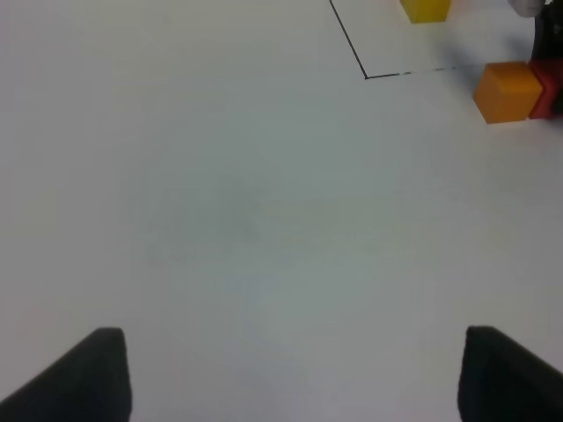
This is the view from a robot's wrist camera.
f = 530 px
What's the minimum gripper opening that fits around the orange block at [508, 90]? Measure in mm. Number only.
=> 59
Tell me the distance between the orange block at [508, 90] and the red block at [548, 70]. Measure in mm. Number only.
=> 46
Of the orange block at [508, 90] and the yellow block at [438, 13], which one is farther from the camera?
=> yellow block
